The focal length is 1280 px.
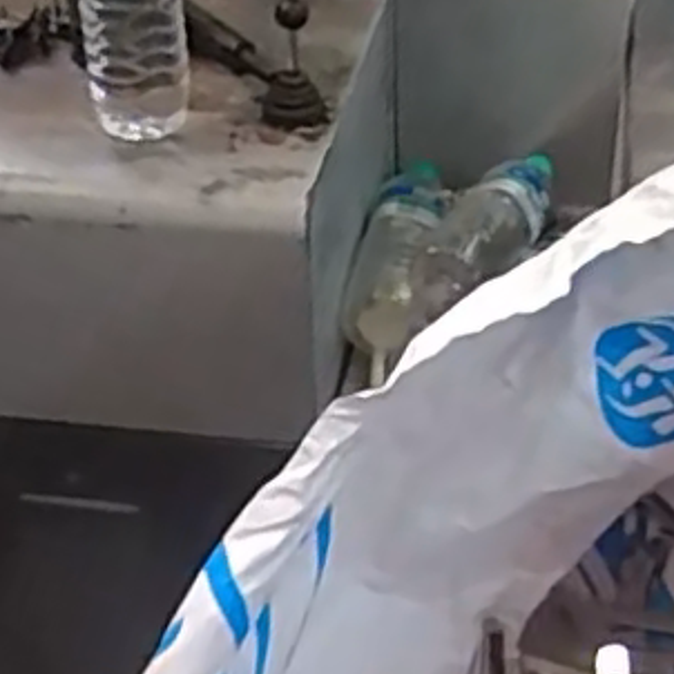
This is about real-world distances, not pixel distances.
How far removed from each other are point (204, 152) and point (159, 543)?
0.308 m

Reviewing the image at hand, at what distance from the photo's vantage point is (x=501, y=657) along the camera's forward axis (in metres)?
0.513

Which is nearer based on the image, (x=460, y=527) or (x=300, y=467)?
(x=300, y=467)

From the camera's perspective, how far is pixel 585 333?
0.463m

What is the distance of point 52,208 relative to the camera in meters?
0.792

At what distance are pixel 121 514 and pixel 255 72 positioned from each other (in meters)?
0.333

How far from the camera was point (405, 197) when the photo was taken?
986mm

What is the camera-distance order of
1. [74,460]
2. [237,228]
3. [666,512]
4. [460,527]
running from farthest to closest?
[74,460], [237,228], [666,512], [460,527]

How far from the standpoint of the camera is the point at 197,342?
83.0 cm

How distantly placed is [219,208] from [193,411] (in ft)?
0.521

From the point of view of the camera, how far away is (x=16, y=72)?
0.910 metres

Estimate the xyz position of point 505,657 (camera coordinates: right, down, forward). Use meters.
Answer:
(0.068, 0.129, 0.517)

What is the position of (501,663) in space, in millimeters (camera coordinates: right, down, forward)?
(66, 131, 513)

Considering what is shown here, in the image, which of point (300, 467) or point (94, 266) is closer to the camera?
point (300, 467)

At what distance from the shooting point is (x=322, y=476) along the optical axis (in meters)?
0.443

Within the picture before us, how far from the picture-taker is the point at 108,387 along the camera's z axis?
2.855ft

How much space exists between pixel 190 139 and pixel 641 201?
0.457 metres

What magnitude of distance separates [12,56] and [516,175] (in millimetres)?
382

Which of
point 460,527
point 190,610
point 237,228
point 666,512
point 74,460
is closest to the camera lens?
point 190,610

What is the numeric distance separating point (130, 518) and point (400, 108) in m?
0.432

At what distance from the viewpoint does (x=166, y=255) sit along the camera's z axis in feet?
2.606

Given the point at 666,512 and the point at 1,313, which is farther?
the point at 1,313

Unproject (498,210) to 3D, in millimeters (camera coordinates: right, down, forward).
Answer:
(118, -92, 926)
